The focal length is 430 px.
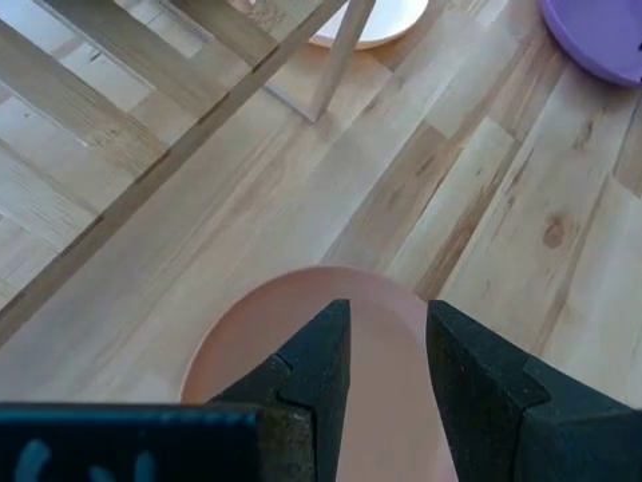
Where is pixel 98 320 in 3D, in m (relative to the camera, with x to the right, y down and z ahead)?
(-0.133, 0.048, 0.270)

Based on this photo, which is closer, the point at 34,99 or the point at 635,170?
the point at 34,99

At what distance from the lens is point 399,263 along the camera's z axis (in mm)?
325

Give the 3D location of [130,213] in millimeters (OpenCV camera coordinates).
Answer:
(-58, -8, 138)

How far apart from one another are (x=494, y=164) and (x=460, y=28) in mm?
144

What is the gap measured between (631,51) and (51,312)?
59.9 centimetres

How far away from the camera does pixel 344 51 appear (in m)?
0.27

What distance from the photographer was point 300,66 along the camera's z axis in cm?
35.4

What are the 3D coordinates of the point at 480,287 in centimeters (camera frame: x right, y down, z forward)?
(12.7, 3.7, 33.5)

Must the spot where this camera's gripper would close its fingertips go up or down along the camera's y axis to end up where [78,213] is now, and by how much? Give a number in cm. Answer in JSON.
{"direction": "up", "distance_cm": 2.7}

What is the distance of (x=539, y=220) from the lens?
1.206 feet

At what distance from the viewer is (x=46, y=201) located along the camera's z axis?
120 millimetres

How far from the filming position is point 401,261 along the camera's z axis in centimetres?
32.6

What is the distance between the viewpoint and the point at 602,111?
0.43 metres

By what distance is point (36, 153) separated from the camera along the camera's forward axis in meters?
0.12

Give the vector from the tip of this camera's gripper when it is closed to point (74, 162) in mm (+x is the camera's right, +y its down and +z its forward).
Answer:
(-87, -42, 17)

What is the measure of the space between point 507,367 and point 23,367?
0.907ft

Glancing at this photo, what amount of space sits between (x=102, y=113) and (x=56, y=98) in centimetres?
1.2

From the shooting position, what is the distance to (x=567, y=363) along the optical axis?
33.4cm

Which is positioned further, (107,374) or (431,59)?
(431,59)

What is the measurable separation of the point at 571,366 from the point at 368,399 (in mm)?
176

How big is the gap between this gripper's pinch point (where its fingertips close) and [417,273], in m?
0.23

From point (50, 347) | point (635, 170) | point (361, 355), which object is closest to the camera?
point (50, 347)

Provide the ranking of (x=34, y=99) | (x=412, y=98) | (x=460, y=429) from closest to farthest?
1. (x=460, y=429)
2. (x=34, y=99)
3. (x=412, y=98)

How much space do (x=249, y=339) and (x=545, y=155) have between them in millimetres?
313

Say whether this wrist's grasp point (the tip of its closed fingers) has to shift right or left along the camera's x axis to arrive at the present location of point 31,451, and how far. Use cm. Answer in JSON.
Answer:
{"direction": "left", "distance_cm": 4.2}

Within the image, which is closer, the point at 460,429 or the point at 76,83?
the point at 460,429
